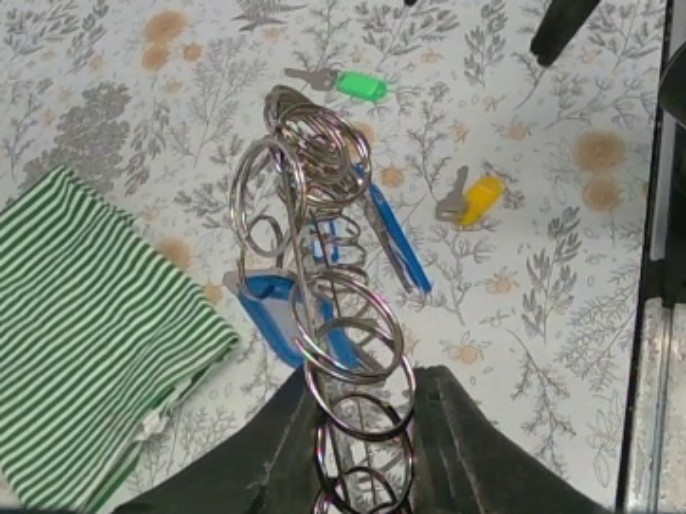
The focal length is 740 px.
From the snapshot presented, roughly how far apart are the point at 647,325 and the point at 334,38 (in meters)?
0.39

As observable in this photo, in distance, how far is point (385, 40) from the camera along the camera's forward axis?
680 mm

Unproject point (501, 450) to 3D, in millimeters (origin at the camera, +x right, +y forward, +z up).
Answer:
(21, 94, -25)

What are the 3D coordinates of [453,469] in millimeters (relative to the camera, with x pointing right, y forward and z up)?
(13, 87, -26)

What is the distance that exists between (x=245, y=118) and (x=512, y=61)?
240 mm

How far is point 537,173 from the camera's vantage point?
0.57m

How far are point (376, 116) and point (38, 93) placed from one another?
1.173 ft

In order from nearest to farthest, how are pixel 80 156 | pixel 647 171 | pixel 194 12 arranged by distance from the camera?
1. pixel 647 171
2. pixel 80 156
3. pixel 194 12

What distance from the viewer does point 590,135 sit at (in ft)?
1.89

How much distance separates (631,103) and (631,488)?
0.31m

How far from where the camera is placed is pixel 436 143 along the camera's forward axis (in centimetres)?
60.8

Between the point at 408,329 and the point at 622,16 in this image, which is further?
the point at 622,16

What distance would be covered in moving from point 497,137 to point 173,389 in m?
0.32

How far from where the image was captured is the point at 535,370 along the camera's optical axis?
492mm

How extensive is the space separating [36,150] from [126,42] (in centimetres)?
14.4

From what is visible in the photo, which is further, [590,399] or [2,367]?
[2,367]

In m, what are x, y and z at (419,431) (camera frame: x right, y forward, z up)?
(0.011, 0.103, -0.025)

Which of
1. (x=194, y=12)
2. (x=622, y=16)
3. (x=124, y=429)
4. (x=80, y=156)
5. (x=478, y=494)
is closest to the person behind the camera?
(x=478, y=494)

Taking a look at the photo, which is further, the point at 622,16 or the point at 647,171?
the point at 622,16

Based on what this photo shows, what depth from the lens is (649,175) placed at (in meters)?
0.55

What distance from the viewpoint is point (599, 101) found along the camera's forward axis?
590mm

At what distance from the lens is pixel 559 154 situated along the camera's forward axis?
57.4 centimetres

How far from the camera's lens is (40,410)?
55.8 centimetres
